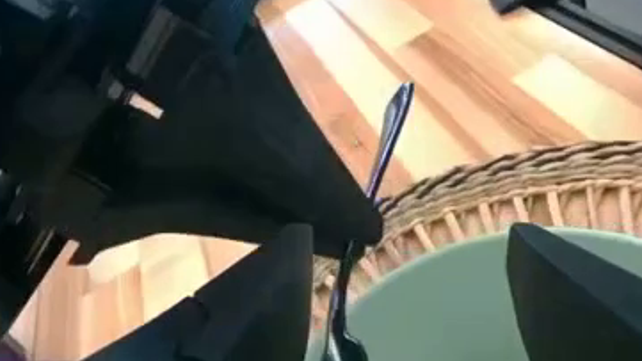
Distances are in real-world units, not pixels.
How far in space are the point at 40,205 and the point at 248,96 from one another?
0.06 meters

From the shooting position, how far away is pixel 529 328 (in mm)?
94

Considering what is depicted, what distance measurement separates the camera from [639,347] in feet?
0.21

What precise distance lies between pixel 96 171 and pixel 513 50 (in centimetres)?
30.4

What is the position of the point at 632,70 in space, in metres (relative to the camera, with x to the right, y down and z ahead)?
(0.180, -0.064, 0.318)

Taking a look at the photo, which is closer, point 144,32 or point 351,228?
point 144,32

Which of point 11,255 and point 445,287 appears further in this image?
point 445,287

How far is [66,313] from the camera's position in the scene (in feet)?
1.29

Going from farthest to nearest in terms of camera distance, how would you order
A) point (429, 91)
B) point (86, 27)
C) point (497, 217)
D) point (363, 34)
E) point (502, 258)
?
1. point (363, 34)
2. point (429, 91)
3. point (497, 217)
4. point (502, 258)
5. point (86, 27)

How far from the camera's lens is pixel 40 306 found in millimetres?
411

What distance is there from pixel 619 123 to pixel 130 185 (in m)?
0.25

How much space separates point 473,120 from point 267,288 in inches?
11.54

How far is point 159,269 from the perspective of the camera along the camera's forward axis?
38.2cm

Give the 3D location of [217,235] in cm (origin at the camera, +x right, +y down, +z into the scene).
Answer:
(-2.9, 1.6, 16.8)

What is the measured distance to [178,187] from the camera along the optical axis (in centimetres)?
16.0

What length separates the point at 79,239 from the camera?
0.16 metres

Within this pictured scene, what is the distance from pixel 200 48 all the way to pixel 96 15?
0.02 meters

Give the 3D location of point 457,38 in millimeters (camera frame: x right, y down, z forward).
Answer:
(101, -105, 415)

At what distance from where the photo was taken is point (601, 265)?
83mm

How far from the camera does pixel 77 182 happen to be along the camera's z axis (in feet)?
0.49

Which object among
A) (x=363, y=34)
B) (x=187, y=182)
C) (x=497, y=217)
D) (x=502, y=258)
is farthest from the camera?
(x=363, y=34)

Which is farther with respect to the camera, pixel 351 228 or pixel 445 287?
pixel 445 287

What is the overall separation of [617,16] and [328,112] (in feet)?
5.13
